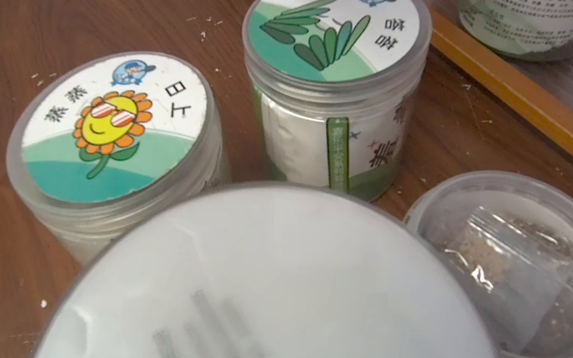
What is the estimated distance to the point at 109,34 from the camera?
13.84 inches

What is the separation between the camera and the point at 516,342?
14.8 centimetres

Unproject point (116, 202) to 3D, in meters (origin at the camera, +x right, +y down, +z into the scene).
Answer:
(-0.062, 0.008, 0.148)

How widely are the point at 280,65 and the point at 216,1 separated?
21.8 cm

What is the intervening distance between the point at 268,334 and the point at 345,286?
1.5 cm

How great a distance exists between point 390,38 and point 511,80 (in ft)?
0.373

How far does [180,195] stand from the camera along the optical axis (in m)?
0.161

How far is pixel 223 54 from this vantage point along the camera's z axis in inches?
13.08

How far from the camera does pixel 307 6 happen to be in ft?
0.690

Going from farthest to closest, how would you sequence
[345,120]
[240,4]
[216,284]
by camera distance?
[240,4] > [345,120] > [216,284]

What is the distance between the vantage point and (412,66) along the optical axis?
19.2cm

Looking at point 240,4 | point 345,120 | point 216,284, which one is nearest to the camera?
point 216,284

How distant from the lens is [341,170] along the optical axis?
0.220m

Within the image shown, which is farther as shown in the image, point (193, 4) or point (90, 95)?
point (193, 4)

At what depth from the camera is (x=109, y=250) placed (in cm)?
7.6

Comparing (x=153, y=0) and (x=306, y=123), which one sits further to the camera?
(x=153, y=0)

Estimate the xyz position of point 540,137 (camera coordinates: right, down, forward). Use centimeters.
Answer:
(14.9, -2.4, 27.8)

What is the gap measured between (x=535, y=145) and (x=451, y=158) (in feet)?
0.159

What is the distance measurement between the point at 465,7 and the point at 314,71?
0.169 m

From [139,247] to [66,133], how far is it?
11.2 cm

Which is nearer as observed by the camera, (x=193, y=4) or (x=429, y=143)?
(x=429, y=143)

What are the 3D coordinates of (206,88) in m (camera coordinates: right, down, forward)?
(-0.035, -0.036, 0.180)

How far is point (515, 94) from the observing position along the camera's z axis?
10.52 inches
